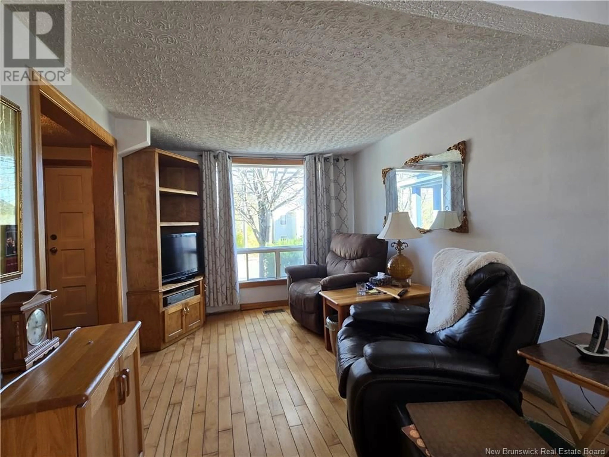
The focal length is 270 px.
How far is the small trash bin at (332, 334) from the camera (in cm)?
256.2
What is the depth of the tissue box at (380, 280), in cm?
291.2
